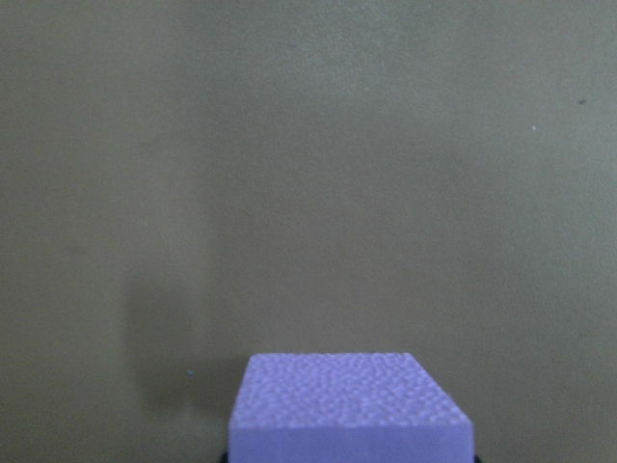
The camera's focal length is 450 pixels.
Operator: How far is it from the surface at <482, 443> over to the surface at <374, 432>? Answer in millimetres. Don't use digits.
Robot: ninety-one millimetres
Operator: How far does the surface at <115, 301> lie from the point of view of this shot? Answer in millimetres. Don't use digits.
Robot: one hundred sixty-seven millimetres
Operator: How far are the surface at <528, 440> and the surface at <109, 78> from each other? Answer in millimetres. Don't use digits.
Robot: two hundred thirteen millimetres
